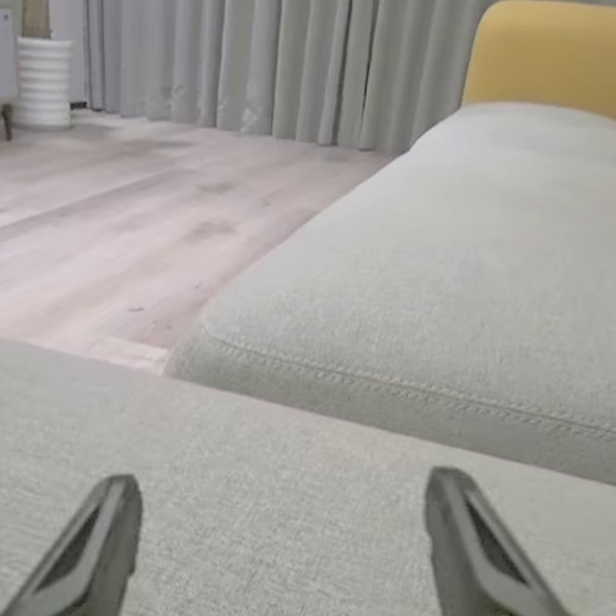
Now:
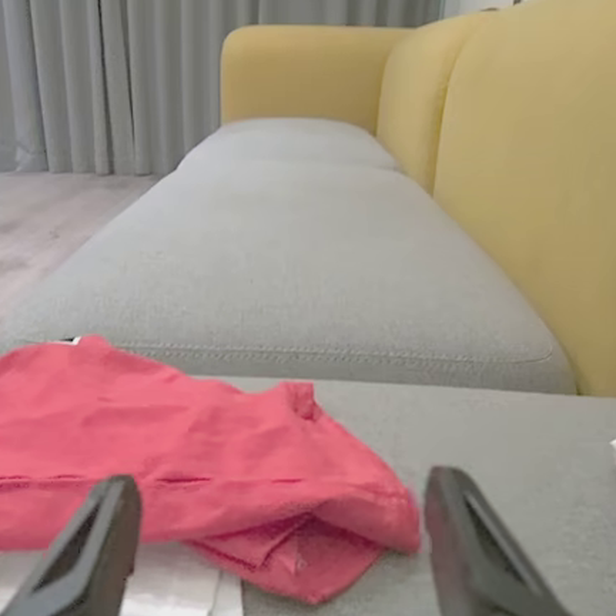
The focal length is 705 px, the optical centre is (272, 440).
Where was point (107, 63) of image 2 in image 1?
[351, 29]
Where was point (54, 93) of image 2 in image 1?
[292, 55]
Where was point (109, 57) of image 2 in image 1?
[354, 23]
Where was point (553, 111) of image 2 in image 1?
out of view
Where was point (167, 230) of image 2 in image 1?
[406, 222]
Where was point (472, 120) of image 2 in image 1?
out of view
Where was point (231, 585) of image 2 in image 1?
out of view
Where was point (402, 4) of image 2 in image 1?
out of view
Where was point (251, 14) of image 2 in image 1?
out of view
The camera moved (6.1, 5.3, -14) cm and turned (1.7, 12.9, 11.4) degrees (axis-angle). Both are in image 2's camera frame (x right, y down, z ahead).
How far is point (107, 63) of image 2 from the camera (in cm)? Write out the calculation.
Match in image 1: (351, 29)
Lens distortion: small
With the camera's turn undone = (351, 29) rotated by (-1.7, -12.9, -11.4) degrees = (112, 60)
Parallax in x = 112 - 107 = 5 px, too small to triangulate
Depth ≈ 345.8 cm
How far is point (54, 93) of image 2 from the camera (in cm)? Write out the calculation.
Match in image 1: (292, 55)
Lens distortion: small
With the camera's turn undone = (292, 55) rotated by (-1.7, -12.9, -11.4) degrees = (57, 90)
Parallax in x = 57 - 54 = 3 px, too small to triangulate
Depth ≈ 352.2 cm
